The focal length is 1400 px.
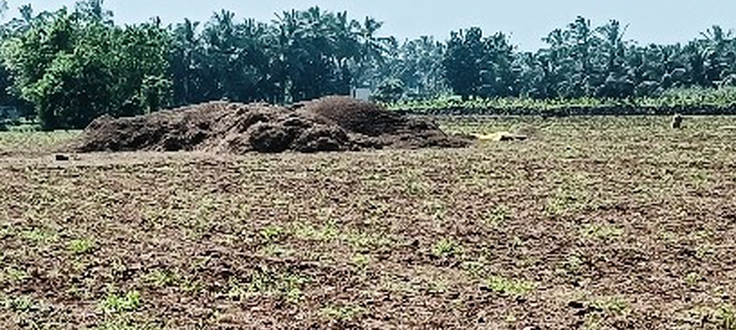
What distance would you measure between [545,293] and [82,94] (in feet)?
213

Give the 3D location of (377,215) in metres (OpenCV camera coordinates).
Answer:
(0.17, 0.88, 24.49)

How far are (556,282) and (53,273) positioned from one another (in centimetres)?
608

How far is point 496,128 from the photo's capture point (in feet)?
231

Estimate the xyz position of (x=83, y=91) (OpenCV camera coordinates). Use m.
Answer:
(-15.95, -4.18, 77.76)

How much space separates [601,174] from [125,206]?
1311 centimetres

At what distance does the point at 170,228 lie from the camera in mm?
22419

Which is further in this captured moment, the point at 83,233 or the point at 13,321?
the point at 83,233

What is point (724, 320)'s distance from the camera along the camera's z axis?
14.0 metres

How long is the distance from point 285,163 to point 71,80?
39.5 meters

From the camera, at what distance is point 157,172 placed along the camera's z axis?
37.4 meters

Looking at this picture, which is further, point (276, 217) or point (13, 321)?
point (276, 217)

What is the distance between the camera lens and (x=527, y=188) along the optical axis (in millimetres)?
30218

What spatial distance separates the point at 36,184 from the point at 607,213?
1456cm

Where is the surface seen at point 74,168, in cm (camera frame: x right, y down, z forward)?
(-839, 9, 3959)

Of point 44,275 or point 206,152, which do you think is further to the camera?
point 206,152

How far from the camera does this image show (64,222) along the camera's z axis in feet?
76.4

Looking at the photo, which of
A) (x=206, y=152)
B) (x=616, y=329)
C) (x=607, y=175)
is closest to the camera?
(x=616, y=329)

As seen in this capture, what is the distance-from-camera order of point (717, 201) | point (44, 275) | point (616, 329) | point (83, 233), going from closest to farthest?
point (616, 329) → point (44, 275) → point (83, 233) → point (717, 201)

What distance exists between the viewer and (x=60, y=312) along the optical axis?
46.5ft

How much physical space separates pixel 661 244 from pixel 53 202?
12.7 m

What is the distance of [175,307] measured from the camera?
14648mm

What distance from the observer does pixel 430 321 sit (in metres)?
14.0
